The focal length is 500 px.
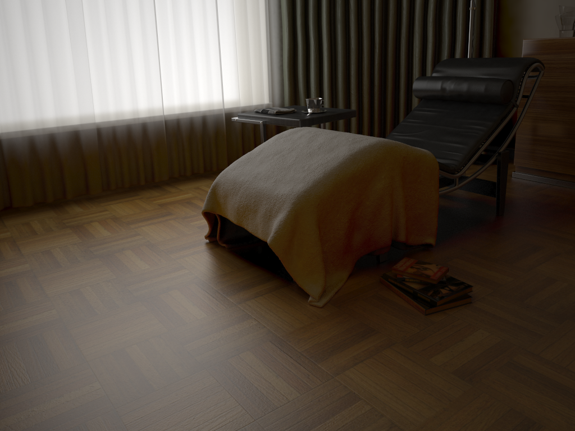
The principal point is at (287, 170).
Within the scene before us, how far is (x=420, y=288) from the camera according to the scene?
1.76 metres

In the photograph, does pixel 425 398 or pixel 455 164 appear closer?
pixel 425 398

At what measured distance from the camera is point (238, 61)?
3635 mm

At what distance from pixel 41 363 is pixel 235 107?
8.03 ft

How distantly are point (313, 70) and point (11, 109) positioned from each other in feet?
6.63

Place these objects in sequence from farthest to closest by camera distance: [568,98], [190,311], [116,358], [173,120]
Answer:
[173,120]
[568,98]
[190,311]
[116,358]

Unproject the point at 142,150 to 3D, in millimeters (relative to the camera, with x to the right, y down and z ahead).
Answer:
(-960, -134, 3280)

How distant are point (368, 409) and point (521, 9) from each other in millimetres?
3217

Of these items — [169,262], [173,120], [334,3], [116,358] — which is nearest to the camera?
[116,358]

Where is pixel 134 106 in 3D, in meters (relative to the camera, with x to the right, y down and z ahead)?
(-0.98, -0.41, 3.19)

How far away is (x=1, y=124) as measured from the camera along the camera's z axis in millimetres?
2788

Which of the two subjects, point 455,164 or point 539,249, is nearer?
point 539,249

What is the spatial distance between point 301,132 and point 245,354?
1.11 m

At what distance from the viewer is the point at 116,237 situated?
2484mm

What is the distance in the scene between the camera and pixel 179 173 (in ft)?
11.5

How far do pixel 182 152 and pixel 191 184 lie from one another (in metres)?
0.24

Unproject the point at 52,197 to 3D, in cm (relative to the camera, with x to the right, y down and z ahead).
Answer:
(-142, 16, 299)

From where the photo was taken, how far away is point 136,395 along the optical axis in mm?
1323

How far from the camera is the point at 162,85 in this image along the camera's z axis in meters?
3.34

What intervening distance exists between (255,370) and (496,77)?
2.02m

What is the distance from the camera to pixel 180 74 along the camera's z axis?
3.35 meters

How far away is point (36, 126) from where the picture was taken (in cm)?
288

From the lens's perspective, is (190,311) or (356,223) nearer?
(190,311)
